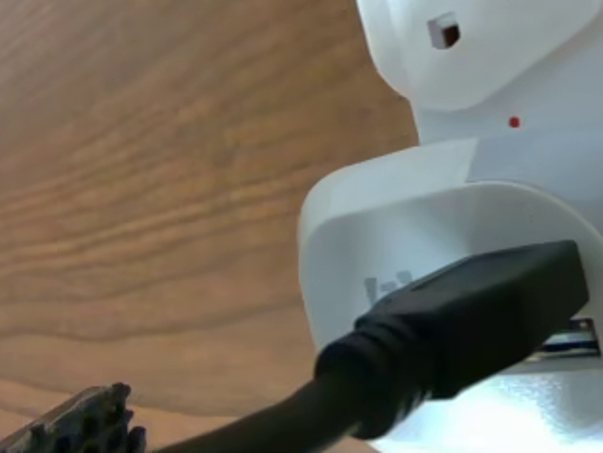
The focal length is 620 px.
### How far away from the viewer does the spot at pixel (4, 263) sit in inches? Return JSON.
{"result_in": 11.8}

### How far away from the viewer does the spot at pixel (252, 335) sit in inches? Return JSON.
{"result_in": 8.0}

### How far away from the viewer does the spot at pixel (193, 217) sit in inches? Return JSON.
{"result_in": 8.3}

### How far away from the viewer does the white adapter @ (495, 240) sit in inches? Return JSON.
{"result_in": 3.0}

